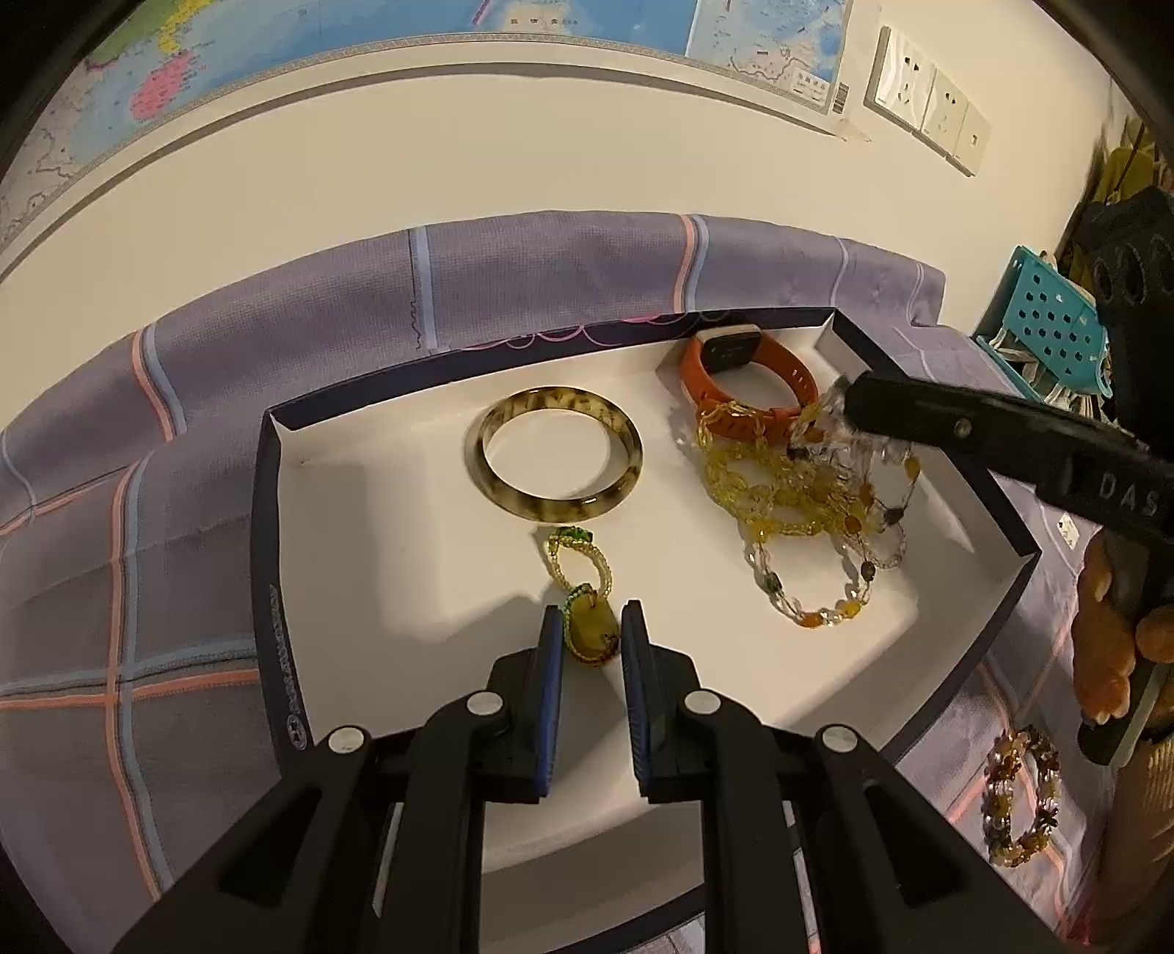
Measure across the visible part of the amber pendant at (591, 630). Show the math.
True span ~ 2.3 cm
Endpoints: (591, 588), (591, 665)
Apparent span = 665 - 588 = 77 px
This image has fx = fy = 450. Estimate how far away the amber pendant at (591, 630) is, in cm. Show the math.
Distance from the camera = focal length * true span / apparent span = 450 * 2.3 / 77 = 13.4 cm
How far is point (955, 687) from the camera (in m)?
0.101
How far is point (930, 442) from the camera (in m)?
0.105
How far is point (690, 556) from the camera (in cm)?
15.1
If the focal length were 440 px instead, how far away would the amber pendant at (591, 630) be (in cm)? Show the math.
Distance from the camera = focal length * true span / apparent span = 440 * 2.3 / 77 = 13.1 cm
